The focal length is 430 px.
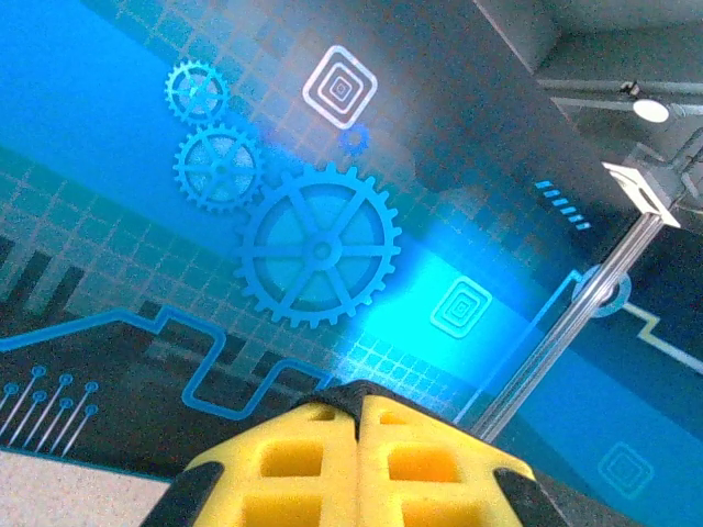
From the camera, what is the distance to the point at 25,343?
1.935ft

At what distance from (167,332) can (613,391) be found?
0.845m

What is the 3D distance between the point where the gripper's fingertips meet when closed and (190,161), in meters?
0.562

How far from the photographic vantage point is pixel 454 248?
79.6cm

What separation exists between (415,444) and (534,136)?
804mm

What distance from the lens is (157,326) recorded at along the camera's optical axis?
0.651m

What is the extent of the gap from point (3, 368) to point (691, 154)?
4.536m

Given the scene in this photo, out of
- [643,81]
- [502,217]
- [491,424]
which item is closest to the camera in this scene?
[502,217]

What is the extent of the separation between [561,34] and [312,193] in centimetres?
447.3

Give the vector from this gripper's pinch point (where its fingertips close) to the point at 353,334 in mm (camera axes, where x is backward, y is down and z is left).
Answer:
(-698, 98, -2)

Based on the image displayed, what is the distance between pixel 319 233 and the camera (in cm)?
68.9

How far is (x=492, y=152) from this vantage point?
2.444 feet

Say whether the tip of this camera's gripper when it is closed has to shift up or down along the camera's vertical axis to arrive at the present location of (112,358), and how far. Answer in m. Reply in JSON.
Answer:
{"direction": "down", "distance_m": 0.111}

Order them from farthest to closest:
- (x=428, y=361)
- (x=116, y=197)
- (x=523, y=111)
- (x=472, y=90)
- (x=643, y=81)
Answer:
(x=643, y=81) → (x=428, y=361) → (x=523, y=111) → (x=472, y=90) → (x=116, y=197)

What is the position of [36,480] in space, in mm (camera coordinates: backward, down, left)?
(-605, 311, 450)

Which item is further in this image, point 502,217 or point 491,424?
point 491,424

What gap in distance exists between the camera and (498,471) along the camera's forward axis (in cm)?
6.1

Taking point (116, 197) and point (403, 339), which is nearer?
point (116, 197)

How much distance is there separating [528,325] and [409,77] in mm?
605

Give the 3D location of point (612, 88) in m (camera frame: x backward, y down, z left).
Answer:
(-3.226, -1.332, -1.990)

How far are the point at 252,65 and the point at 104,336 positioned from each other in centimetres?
44.2

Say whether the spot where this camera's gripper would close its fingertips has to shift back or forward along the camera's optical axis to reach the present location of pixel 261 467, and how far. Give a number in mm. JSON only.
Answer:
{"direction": "back", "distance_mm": 26}

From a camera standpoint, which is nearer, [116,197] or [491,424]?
[116,197]

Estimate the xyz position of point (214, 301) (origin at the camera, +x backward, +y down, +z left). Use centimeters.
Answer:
(-67.0, 6.0, 21.4)

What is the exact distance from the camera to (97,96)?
1.683 feet

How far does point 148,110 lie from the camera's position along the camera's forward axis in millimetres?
538

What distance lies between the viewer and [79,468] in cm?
66.1
